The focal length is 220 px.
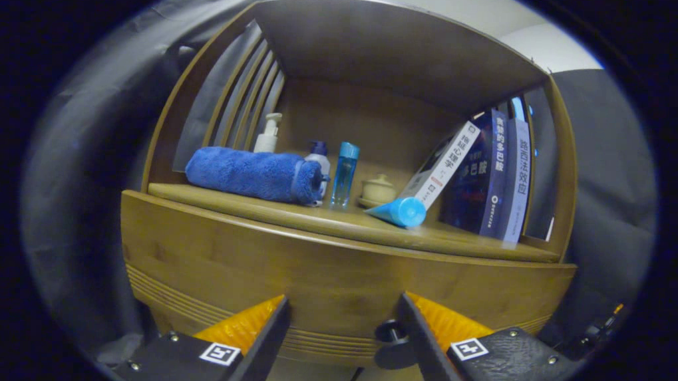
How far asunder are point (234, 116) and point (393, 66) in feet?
1.154

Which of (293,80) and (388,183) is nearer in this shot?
(388,183)

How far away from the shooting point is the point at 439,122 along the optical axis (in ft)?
1.746

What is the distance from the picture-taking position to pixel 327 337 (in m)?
0.128

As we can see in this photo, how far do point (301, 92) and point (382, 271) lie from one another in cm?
55.0

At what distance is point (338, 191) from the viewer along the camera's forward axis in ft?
1.428

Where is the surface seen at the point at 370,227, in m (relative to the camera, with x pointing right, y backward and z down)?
(0.024, -0.163, 0.032)

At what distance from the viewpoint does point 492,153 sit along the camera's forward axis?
1.009 feet

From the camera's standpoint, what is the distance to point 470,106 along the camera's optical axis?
0.471m

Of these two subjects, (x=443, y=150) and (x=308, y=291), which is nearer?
(x=308, y=291)

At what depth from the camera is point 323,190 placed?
44.7 cm

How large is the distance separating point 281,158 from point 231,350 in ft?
0.683

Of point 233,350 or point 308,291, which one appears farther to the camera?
point 308,291

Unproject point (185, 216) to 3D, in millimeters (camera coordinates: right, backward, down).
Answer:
(-112, -129, 17)

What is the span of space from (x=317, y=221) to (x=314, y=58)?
467 millimetres

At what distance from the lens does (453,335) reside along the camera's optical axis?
0.072 metres

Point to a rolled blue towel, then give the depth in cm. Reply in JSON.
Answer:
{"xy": [253, 175], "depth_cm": 21.5}

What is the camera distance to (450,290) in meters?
0.134
